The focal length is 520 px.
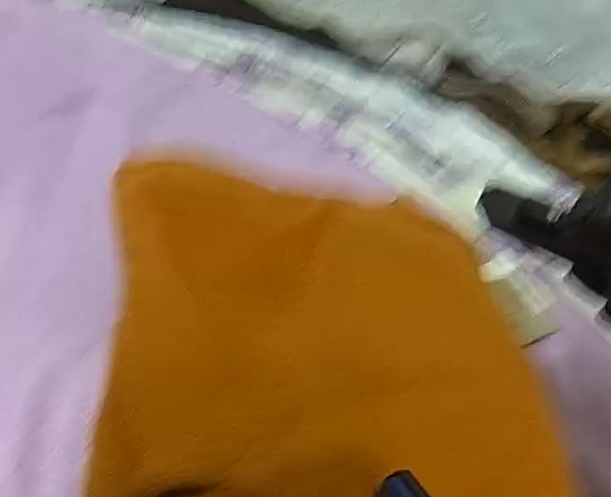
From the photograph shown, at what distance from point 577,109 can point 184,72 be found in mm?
475

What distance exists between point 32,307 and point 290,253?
94 mm

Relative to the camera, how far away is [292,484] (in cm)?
11.4

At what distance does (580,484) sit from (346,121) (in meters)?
0.286

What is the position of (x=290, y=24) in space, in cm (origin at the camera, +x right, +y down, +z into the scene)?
(-0.3, -24.6, 53.1)

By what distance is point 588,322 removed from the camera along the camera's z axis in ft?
1.048

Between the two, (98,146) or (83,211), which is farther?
(98,146)

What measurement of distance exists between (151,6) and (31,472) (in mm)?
522

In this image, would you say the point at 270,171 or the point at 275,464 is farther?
the point at 270,171

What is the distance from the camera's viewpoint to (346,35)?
0.531 meters

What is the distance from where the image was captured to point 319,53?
549 millimetres

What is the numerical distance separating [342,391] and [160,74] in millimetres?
293

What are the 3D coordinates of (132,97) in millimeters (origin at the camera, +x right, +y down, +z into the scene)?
(-107, -102, 313)

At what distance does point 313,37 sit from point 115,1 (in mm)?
219

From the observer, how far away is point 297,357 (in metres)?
0.137

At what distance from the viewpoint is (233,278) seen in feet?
0.500

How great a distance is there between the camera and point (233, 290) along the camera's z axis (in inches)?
5.87

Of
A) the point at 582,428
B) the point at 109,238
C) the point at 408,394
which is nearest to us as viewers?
the point at 408,394

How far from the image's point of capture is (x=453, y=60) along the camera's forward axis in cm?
53.7

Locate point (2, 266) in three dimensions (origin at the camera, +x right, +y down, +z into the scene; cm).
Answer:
(-11.5, 0.4, 17.2)

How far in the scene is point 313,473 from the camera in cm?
11.6

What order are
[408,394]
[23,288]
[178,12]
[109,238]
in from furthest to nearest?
[178,12] > [109,238] > [23,288] > [408,394]

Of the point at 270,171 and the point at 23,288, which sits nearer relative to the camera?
the point at 23,288
